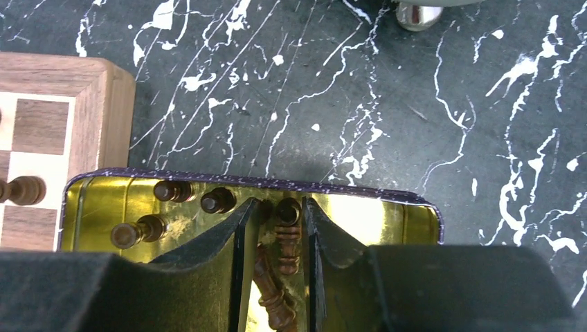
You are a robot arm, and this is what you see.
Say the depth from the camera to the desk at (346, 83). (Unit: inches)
7.3 in or so.
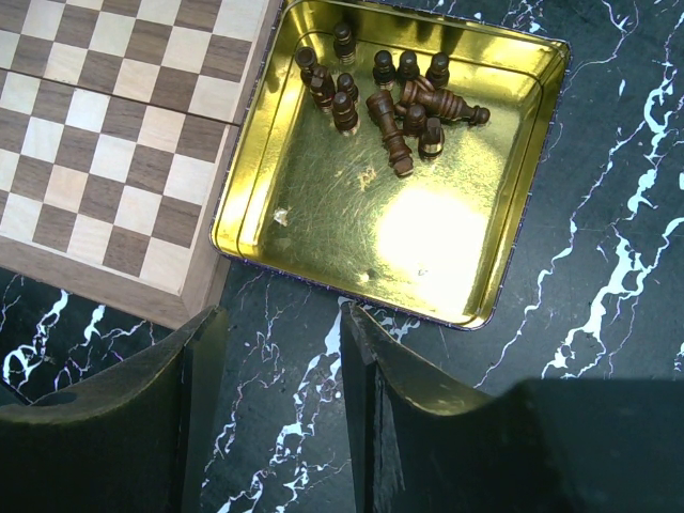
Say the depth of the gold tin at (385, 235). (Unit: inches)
12.3 in or so.
